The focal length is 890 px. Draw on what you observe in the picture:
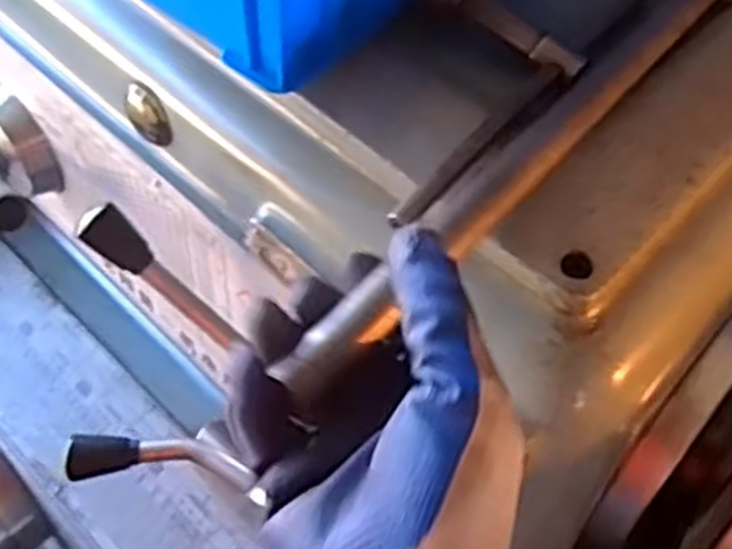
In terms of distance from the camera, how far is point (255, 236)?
0.504 metres

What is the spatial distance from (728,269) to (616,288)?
90mm

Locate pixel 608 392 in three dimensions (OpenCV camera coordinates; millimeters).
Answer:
(115, 55, 424)

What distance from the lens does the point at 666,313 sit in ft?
1.434

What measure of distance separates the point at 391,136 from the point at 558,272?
0.376 feet

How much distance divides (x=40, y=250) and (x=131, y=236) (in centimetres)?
37.0

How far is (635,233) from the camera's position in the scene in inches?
16.41

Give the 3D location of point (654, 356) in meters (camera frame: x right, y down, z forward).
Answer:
(0.141, 0.039, 0.431)

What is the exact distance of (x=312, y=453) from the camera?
333mm

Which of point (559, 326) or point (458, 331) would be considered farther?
point (559, 326)

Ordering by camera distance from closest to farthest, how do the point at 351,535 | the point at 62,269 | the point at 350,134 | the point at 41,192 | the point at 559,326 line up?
the point at 351,535 < the point at 559,326 < the point at 350,134 < the point at 41,192 < the point at 62,269

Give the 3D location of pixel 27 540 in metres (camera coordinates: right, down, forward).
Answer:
(-0.306, 0.238, 0.860)

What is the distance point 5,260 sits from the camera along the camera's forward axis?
861mm

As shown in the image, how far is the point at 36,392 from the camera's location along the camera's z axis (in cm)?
79.5

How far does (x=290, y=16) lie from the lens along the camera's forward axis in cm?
41.0

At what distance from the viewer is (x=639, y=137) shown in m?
0.445

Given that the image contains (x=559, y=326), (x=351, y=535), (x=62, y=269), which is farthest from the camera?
(x=62, y=269)

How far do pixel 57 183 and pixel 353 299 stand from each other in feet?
1.473

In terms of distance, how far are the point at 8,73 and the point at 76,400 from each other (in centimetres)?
28.3

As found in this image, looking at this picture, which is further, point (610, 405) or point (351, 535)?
point (610, 405)

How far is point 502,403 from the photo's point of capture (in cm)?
29.2

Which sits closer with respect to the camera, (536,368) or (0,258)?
(536,368)

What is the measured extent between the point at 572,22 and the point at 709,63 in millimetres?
82
